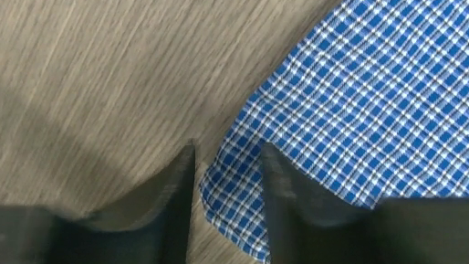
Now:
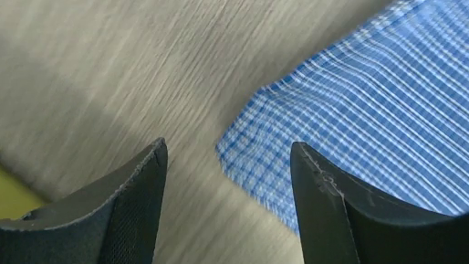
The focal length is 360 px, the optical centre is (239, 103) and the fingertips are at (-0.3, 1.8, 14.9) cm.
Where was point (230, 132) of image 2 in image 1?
[215, 161]
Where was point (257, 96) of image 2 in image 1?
[248, 103]
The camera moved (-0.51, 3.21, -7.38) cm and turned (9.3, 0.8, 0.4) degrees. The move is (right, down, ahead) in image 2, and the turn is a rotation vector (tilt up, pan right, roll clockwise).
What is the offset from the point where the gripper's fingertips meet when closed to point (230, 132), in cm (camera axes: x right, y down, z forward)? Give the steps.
Match in image 1: (215, 161)
Lens distortion: small
With the camera's turn undone = (215, 161) rotated by (-9.3, -0.8, -0.4) degrees = (209, 223)
Shift in y = 223 - 132 = 91 px
Pixels from centre = 223 - 103 = 120 px
Depth = (focal length * move down - pixels from centre * move ahead) / shift = (360 * 3.21 - 120 * (-7.38)) / 91 = (1155.6 - (-885.6)) / 91 = 2041.2 / 91 = 22.4 cm
Right of the camera = (x - centre x) * depth / focal length = (230 - 239) * 22.4 / 360 = -0.6 cm
Down from the camera = (y - centre y) * depth / focal length = (132 - 103) * 22.4 / 360 = 1.8 cm
From the fingertips = (right, down, depth) - fingertips = (-0.6, 1.8, 22.4) - (-0.3, 1.8, 14.9) = (-0.3, 0.0, 7.5) cm
Is that point where the fingertips would close? no
